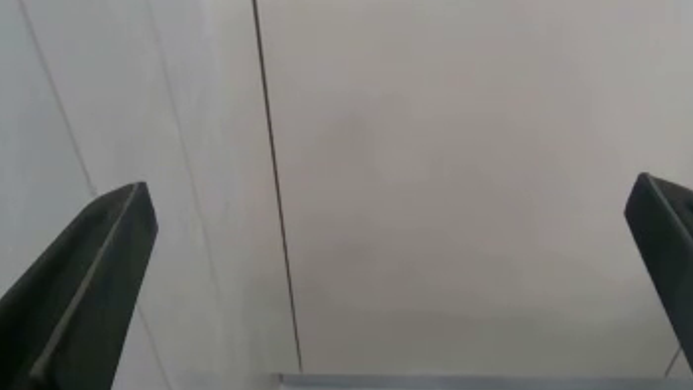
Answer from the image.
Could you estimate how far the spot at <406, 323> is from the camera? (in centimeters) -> The picture puts the spot at <406, 323> at a depth of 65.8 cm.
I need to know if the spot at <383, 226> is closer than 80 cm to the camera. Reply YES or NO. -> YES
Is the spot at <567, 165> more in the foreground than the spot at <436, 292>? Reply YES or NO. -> YES
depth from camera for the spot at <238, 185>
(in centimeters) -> In this image, the depth of the spot at <238, 185> is roughly 53.0 cm.
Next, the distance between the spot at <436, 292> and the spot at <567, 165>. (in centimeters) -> The actual distance between the spot at <436, 292> and the spot at <567, 165> is close to 18.4 cm.
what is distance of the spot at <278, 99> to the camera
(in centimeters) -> From the viewpoint of this photo, the spot at <278, 99> is 47.7 cm away.
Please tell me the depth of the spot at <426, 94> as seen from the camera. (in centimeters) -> Seen from the camera, the spot at <426, 94> lies at a depth of 47.2 cm.
